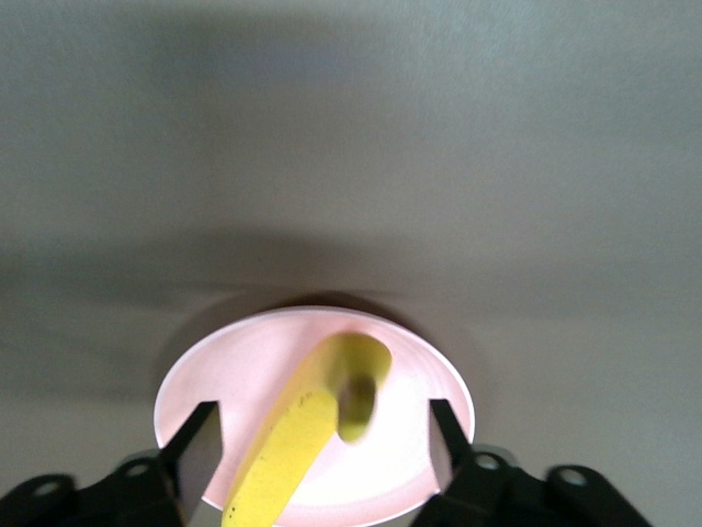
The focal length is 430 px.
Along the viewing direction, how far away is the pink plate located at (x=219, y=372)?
~10.1 inches
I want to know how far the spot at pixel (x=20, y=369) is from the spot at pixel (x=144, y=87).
~7.9 inches
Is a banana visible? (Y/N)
Y
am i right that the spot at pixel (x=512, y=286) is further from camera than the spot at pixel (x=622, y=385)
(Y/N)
N
